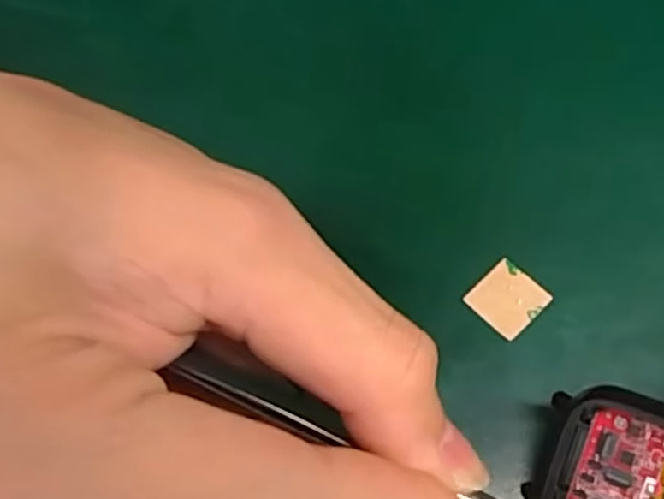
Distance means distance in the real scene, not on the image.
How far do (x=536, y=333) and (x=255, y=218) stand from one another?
77 mm

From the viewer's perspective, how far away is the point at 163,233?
0.113 m

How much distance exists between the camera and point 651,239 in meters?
0.162

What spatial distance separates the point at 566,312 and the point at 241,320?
0.082 metres

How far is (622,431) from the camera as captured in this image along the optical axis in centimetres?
12.5

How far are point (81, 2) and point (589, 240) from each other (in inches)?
6.36

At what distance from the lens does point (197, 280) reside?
11.2cm

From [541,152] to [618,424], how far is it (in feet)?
0.255

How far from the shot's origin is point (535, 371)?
152 millimetres

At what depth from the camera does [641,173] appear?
168 mm

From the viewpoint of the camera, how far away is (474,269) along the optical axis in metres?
0.165

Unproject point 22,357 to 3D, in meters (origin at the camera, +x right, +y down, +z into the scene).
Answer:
(-0.037, 0.013, 0.085)

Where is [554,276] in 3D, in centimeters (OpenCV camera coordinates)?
(5.4, 0.7, 16.1)

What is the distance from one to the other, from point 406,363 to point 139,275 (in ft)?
0.151

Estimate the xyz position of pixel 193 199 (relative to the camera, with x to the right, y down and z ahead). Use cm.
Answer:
(-2.2, -0.8, 11.5)

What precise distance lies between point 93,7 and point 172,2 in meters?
0.023

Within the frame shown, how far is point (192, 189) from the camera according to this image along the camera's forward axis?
4.54 inches

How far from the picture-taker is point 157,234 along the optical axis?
11.2cm
